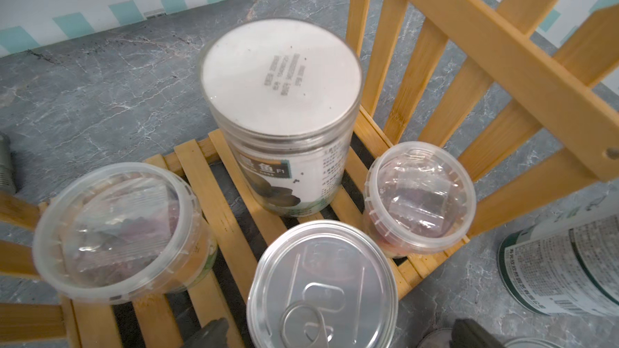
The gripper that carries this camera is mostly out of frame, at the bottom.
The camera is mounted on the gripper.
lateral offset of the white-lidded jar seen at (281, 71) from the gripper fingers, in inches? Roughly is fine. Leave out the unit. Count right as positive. -1
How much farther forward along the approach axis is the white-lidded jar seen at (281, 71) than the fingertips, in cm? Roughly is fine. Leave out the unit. 8
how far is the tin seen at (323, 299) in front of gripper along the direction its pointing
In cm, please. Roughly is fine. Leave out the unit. 2
